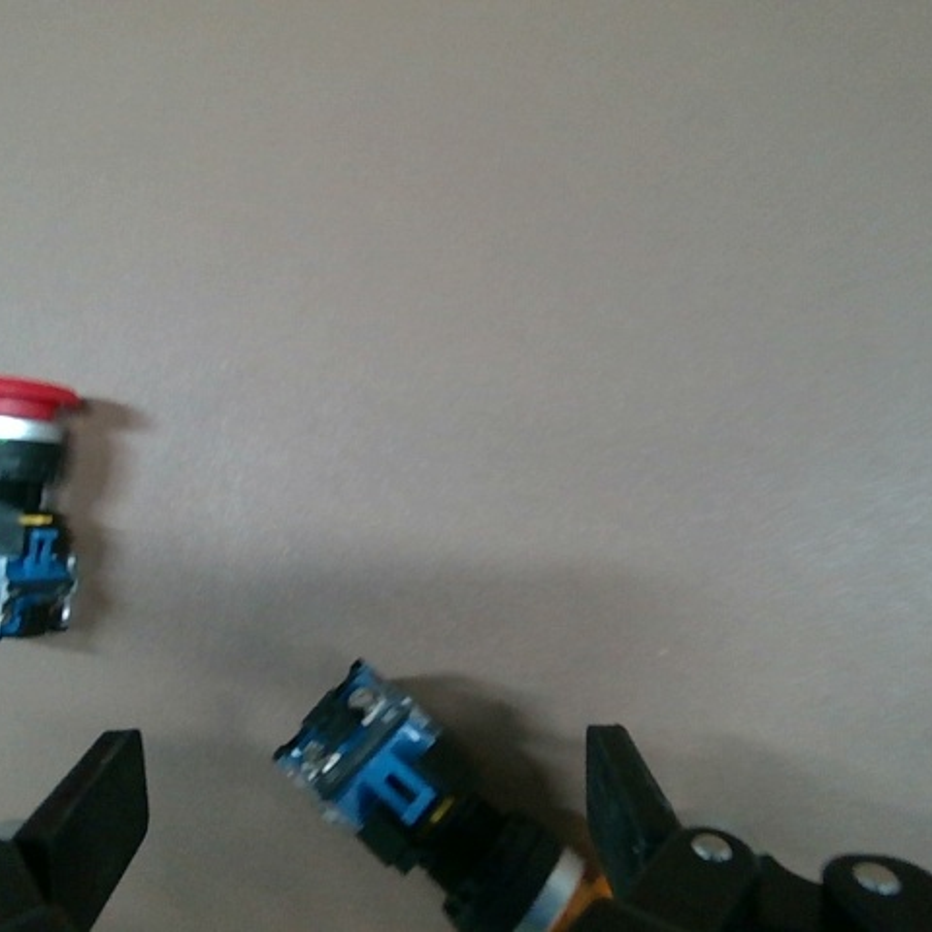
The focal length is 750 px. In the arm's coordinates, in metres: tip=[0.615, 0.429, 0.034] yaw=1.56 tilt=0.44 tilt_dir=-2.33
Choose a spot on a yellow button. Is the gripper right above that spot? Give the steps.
Yellow button: at (432, 816)
Going straight down, the gripper lands at: (368, 741)
Gap right in the image ≈ 0.014 m
Gap up in the image ≈ -0.016 m
Image right, in the arm's axes = (cos(yaw), sin(yaw)) = (cos(1.56), sin(1.56)) = (0.011, 1.000)
Image up, in the arm's axes = (-sin(yaw), cos(yaw)) = (-1.000, 0.011)
Move = gap right × image right + gap up × image up = 0.014 × (0.011, 1.000) + (-0.016) × (-1.000, 0.011) = (0.016, 0.014) m
Target = tip + move = (0.615, 0.429) + (0.016, 0.014) = (0.631, 0.443) m
Distance to move = √(0.016² + 0.014²) = 0.021 m
Lined up (within 0.02 m)? 0.021 ≥ 0.02, so no
